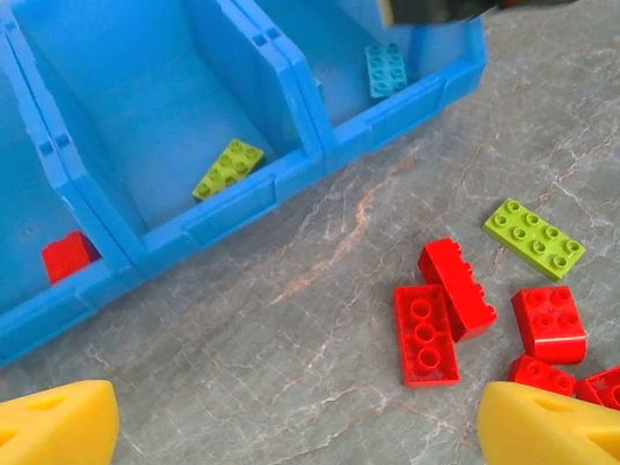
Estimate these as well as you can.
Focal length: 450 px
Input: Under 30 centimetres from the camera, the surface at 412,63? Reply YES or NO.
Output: NO
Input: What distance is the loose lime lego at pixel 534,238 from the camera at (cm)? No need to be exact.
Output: 33 centimetres
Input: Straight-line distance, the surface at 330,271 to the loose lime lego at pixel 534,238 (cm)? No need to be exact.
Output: 15 centimetres
